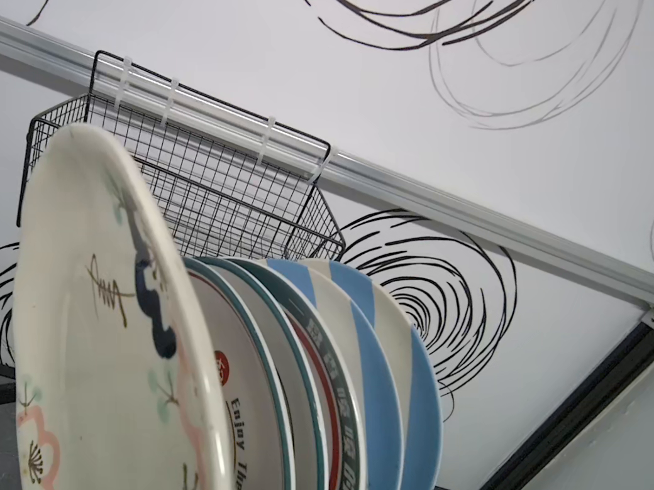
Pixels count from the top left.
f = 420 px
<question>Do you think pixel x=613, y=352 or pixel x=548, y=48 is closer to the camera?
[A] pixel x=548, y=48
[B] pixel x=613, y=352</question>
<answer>A</answer>
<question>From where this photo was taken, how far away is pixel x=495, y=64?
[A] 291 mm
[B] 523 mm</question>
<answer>B</answer>
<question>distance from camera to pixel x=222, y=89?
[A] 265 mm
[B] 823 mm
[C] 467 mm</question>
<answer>C</answer>
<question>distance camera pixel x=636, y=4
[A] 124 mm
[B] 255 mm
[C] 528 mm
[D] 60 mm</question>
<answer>C</answer>
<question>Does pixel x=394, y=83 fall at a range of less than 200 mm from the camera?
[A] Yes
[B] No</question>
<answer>B</answer>
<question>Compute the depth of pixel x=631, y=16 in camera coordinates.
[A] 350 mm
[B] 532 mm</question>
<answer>B</answer>
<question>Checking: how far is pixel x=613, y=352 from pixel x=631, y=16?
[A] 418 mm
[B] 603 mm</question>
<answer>A</answer>
